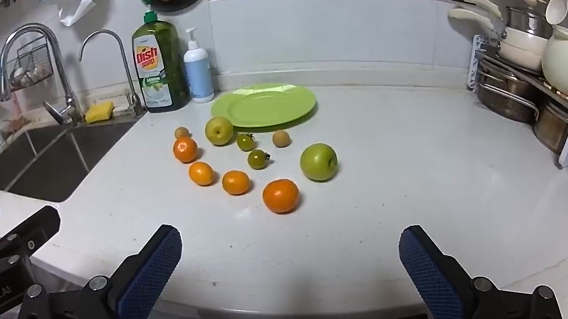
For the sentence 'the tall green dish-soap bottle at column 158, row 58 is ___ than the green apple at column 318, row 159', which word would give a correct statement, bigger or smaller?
bigger
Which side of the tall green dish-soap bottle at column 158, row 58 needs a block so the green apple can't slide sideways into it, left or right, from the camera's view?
right
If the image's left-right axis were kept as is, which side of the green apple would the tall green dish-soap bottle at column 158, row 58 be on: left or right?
left
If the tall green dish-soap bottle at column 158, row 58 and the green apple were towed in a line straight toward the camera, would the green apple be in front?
yes
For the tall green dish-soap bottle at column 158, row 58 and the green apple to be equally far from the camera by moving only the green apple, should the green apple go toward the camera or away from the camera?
away from the camera
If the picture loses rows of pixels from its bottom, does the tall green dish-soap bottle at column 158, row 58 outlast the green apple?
yes
